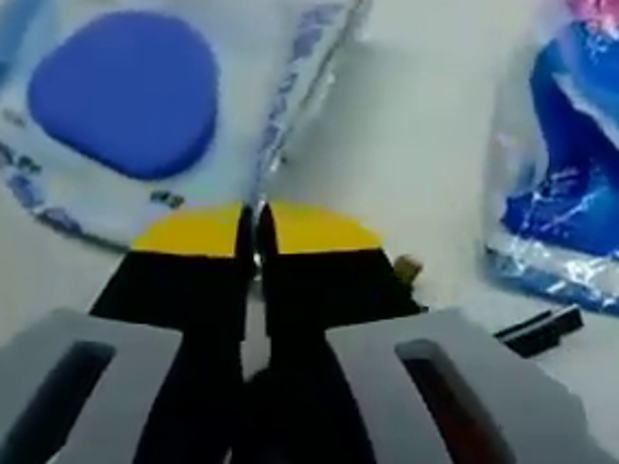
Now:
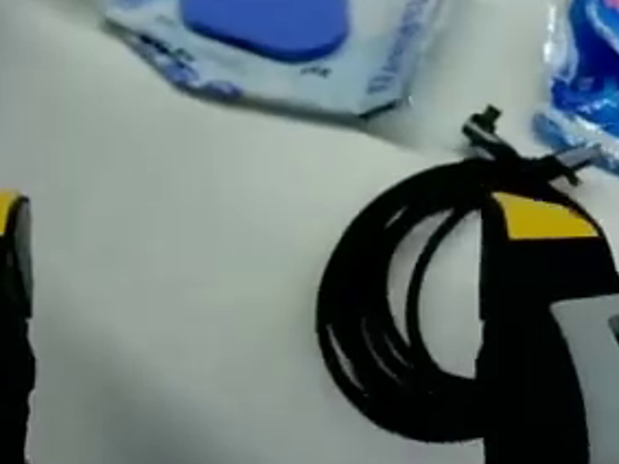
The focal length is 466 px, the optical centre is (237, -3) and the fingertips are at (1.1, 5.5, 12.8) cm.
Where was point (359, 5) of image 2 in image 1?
[229, 86]
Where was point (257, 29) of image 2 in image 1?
[105, 133]
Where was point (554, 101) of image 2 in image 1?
[506, 230]
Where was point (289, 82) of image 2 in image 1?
[135, 214]
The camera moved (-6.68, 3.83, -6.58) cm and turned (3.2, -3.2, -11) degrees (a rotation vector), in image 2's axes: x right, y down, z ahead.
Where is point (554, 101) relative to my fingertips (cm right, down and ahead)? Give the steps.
Same point in image 1: (506, 230)
Lens distortion: too large to triangulate
Depth by eye ≈ 15.9 cm
Right of the camera ≈ 13.3 cm
Down from the camera ≈ 4.4 cm
From the fingertips = (right, down, depth) - fingertips = (13.3, 4.4, 15.9) - (1.1, 5.5, 12.8) = (12.2, -1.1, 3.1) cm
Would the fingertips close on that exact spot? no
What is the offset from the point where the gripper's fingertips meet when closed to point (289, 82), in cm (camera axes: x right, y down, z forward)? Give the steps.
Same point in image 1: (135, 214)
Lens distortion: large, but it mostly cancels out here
With the camera's turn undone = (135, 214) rotated by (-3.2, 3.2, 11) degrees = (117, 222)
Disparity in x = 117 - 289 = -172 px
Pixels from centre = 117 - 237 = -120 px
Depth = (focal length * move right - pixels from centre * move ahead) / disparity = (466 * (-6.68) - (-120) * (-6.58)) / (-172) = (-3112.88 - 789.6) / (-172) = -3902.48 / (-172) = 22.7 cm
Right of the camera = (x - centre x) * depth / focal length = (289 - 237) * 22.7 / 466 = 2.5 cm
Down from the camera = (y - centre y) * depth / focal length = (82 - (-3)) * 22.7 / 466 = 4.1 cm
From the fingertips = (right, down, depth) - fingertips = (2.5, 4.1, 22.7) - (1.1, 5.5, 12.8) = (1.4, -1.4, 9.9) cm
Would the fingertips close on that exact spot? no
